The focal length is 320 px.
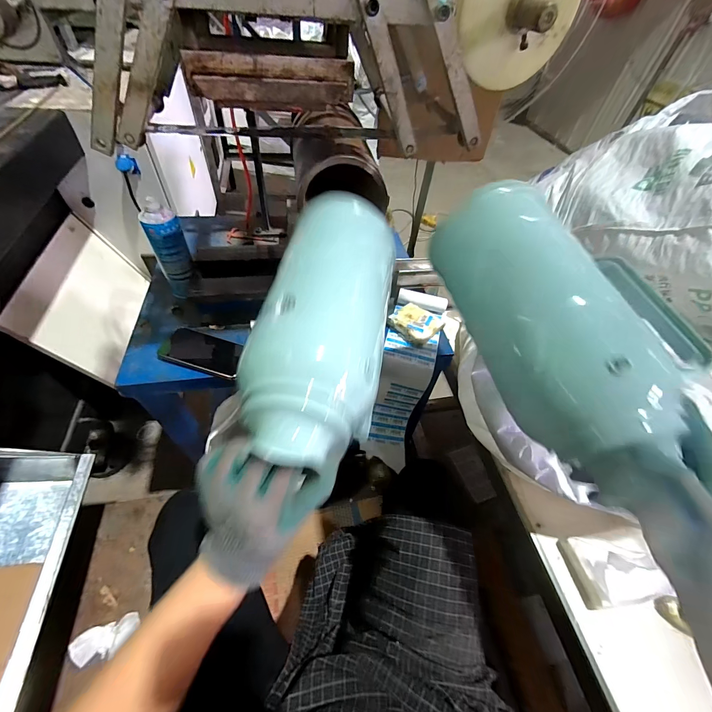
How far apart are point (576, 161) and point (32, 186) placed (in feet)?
5.049

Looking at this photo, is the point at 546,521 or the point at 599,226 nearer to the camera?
the point at 546,521

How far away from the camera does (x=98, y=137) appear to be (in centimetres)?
35.5

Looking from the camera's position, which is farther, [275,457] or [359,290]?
[359,290]

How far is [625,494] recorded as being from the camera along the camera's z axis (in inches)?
10.95

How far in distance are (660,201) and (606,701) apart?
0.972 m

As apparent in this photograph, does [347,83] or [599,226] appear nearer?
[347,83]

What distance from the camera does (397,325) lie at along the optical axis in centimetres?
68.8

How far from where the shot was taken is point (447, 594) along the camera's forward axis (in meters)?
0.444

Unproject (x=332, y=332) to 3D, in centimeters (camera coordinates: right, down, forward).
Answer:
(-2.4, -2.4, 33.0)

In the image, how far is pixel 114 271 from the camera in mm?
1205

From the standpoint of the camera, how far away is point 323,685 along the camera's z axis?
1.362 feet

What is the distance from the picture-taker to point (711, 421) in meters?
0.479

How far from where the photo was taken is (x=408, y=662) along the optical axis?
1.353 ft

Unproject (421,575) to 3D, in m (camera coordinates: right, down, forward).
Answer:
(0.094, 0.313, 0.455)

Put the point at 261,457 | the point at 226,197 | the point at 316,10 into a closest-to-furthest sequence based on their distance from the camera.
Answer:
the point at 261,457, the point at 316,10, the point at 226,197

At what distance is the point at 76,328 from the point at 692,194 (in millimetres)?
1645

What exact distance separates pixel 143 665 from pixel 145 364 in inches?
18.76

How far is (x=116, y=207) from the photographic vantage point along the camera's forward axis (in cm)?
116.1

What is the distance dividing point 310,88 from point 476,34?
208mm

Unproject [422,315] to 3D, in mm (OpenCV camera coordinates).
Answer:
(146, -87, 695)

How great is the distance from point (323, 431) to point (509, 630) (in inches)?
31.18

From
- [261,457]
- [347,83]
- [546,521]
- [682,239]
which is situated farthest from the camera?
[682,239]
